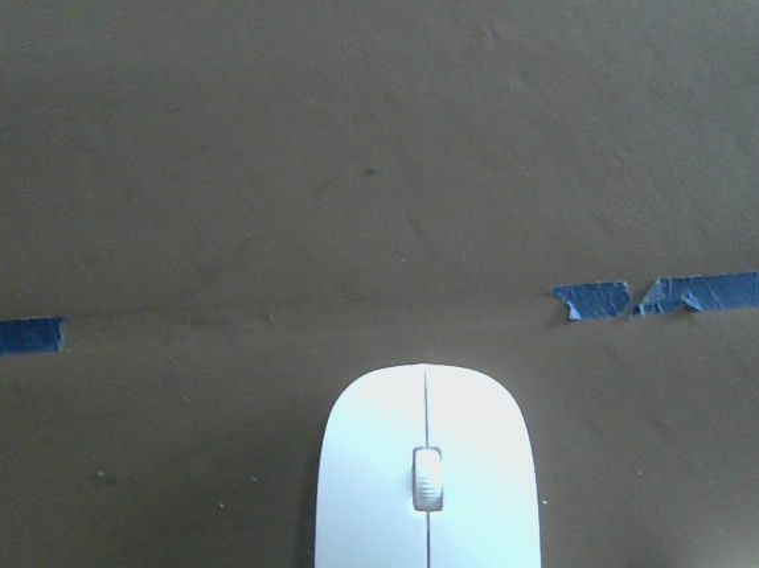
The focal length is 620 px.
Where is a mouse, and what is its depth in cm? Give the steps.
Pixel: (427, 469)
Edges: (319, 465), (533, 465)
Size in the image = 533 - 319 = 214 px
Actual size ≈ 5.5 cm
Distance from the camera = focal length · actual size / size in the image = 620 · 5.5 / 214 = 15.9 cm
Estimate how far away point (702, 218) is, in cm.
17.7
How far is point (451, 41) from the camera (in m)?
0.18
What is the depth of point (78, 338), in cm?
17.8
